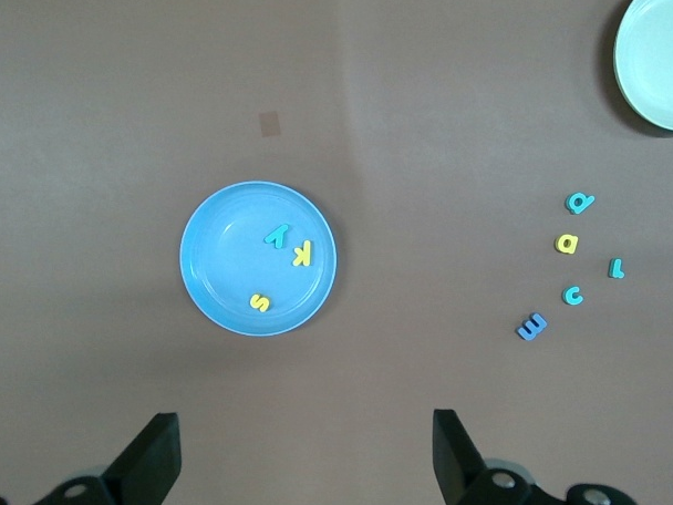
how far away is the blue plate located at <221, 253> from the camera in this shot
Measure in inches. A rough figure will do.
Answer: About 22 in.
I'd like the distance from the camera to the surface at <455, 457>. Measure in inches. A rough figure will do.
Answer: About 5 in.
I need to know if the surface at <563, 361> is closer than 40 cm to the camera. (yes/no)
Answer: No.
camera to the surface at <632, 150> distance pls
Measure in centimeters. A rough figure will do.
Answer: About 56 cm.
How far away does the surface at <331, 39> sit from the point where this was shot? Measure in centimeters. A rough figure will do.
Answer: About 54 cm.
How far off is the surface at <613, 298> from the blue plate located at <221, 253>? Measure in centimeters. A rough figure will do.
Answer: About 53 cm.
